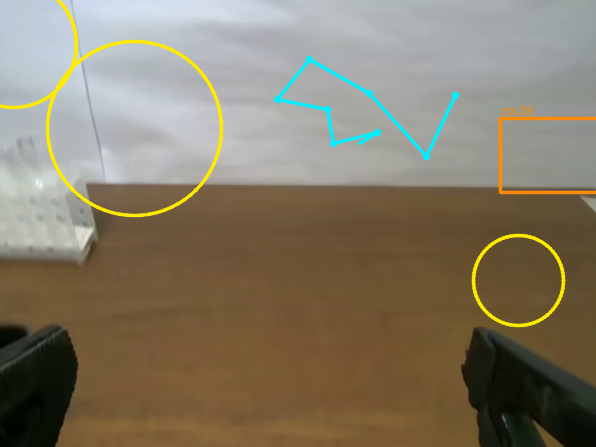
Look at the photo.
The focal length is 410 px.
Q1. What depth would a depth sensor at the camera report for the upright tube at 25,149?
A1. about 40.9 centimeters

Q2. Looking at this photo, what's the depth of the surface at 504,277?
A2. about 48.1 centimeters

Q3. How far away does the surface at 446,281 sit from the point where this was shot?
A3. about 46.7 centimeters

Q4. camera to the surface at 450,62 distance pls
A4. about 56.0 centimeters

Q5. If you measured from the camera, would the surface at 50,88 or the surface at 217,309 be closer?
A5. the surface at 217,309

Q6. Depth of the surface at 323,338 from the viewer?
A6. about 38.0 centimeters

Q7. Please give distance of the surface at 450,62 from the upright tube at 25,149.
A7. about 53.2 centimeters

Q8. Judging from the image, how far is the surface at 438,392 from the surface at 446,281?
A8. about 15.6 centimeters

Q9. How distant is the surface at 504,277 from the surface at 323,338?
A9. about 23.9 centimeters

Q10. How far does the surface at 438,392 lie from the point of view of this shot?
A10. about 34.0 centimeters

